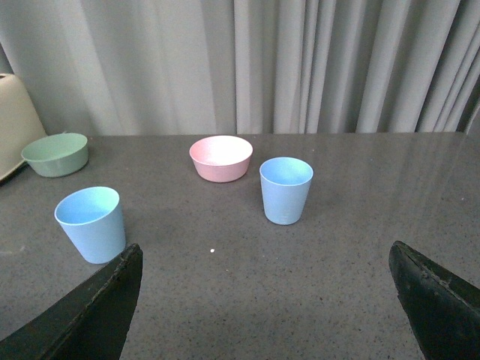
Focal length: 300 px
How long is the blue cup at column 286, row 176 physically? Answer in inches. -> Around 4.1 in long.
